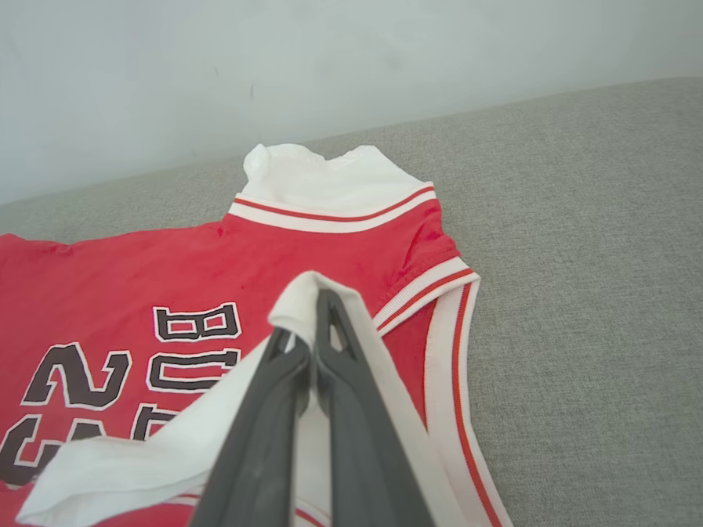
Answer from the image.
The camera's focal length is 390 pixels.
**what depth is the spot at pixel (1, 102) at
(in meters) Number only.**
0.501

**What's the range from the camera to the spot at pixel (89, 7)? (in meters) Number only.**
0.430

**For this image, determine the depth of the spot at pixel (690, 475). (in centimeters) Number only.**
16.4

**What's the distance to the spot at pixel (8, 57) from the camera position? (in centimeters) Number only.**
46.1

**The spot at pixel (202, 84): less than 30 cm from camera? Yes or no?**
no

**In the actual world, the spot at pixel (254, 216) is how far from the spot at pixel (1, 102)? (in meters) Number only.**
0.497

